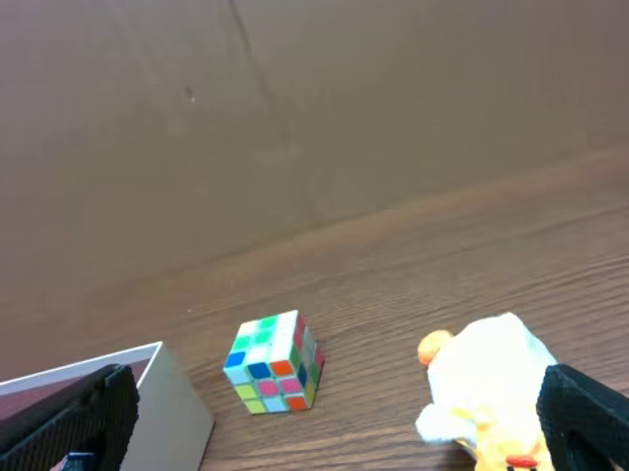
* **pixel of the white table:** not in the image
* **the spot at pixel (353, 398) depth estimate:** 33.4 cm
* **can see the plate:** false
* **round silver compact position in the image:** not in view
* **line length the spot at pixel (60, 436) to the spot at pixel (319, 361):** 31.4 cm
